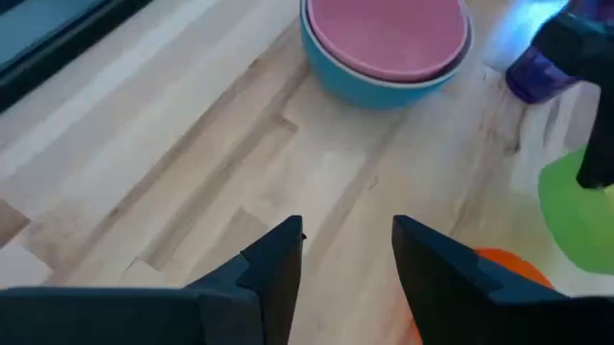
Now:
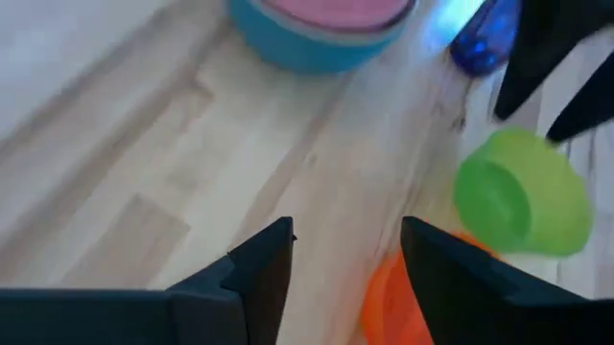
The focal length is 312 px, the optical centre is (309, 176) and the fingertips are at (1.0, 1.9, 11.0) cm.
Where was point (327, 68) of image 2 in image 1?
[385, 106]
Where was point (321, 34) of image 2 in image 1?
[378, 81]
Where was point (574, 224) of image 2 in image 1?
out of view
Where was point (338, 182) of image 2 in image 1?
[397, 201]
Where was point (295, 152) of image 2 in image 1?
[360, 175]
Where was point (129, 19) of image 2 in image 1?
[234, 70]
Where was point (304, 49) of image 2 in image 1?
[366, 91]
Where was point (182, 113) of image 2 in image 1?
[273, 143]
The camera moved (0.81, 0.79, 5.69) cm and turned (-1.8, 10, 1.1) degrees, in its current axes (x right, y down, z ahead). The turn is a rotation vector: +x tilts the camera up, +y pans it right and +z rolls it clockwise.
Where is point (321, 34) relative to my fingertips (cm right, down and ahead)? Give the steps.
Match in image 1: (378, 81)
Lens distortion: small
Corrected for the turn = (378, 81) rotated by (1.8, -10, -1.1) degrees = (321, 72)
Parallax in y = 72 - 34 = 38 px
Pixels from centre = 72 - 176 = -104 px
Depth = (focal length * move down - pixels from centre * move ahead) / parallax = (312 * 0.79 - (-104) * 5.69) / 38 = (246.48 - (-591.76)) / 38 = 838.24 / 38 = 22.1 cm
Right of the camera ~ 0.9 cm
Down from the camera ~ -10.2 cm
Offset = (right, down, depth) - fingertips = (0.9, -10.2, 22.1) - (1.0, 1.9, 11.0) = (-0.1, -12.1, 11.1) cm
Between the fingers? no
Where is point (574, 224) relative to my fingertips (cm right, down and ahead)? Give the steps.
Match in image 1: out of view, so can't triangulate
Estimated depth ~ 25.5 cm
Right of the camera ~ 22.0 cm
Down from the camera ~ 4.0 cm
Offset = (right, down, depth) - fingertips = (22.0, 4.0, 25.5) - (1.0, 1.9, 11.0) = (21.0, 2.1, 14.5) cm
Between the fingers? no
